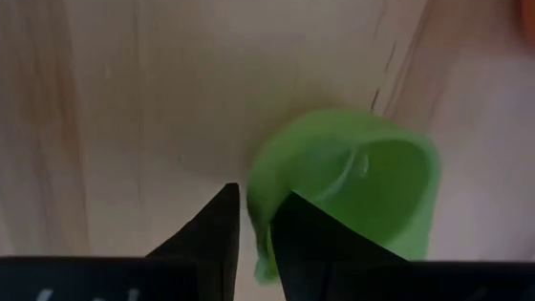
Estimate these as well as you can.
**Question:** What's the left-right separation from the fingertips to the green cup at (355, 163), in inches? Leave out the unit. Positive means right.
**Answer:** 1.4

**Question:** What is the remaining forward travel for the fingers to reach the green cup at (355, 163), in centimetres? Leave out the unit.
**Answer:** 1.0

